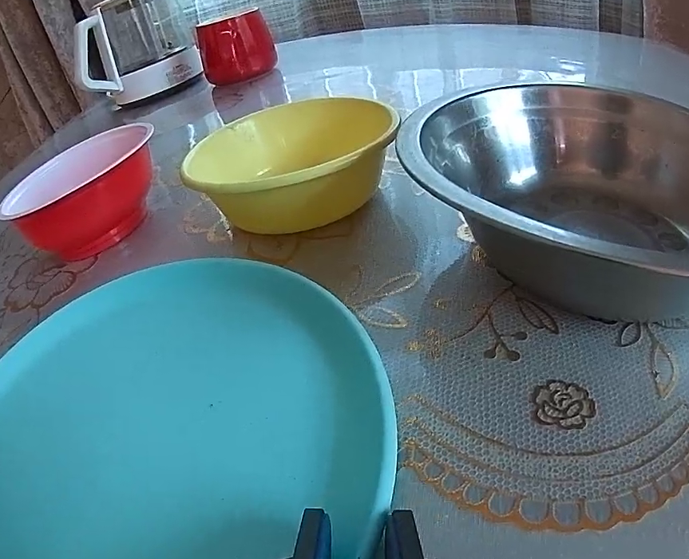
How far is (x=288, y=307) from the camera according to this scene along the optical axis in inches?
7.57

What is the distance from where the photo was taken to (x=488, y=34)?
2.011 ft

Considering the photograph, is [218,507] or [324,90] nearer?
[218,507]

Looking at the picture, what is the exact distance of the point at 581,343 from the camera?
16.5 centimetres

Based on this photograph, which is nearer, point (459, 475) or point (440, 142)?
point (459, 475)

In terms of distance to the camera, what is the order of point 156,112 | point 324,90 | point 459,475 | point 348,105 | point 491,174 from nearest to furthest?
1. point 459,475
2. point 491,174
3. point 348,105
4. point 324,90
5. point 156,112

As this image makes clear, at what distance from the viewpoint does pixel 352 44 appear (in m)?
0.638

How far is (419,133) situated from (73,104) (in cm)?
123.2

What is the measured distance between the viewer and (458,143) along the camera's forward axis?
0.215 meters

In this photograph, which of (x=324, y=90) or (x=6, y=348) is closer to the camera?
(x=6, y=348)

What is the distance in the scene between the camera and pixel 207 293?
0.213m

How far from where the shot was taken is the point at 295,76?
1.741 ft

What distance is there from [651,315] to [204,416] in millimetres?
165

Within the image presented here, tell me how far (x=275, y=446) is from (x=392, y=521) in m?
0.056

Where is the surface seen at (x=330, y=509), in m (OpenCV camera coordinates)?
(-0.004, 0.063, 0.125)

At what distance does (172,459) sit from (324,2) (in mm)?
1060

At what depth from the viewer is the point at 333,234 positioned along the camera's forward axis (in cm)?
24.6

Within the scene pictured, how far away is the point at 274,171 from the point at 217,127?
0.559 ft

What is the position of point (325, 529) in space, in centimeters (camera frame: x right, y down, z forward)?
(-0.5, 5.6, 10.1)

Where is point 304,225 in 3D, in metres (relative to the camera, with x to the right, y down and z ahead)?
(-0.019, -0.027, 0.242)

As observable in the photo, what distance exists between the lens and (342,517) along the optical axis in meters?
0.121

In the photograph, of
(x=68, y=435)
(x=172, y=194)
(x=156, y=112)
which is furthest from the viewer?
(x=156, y=112)

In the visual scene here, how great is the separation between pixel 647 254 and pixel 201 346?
0.161 meters
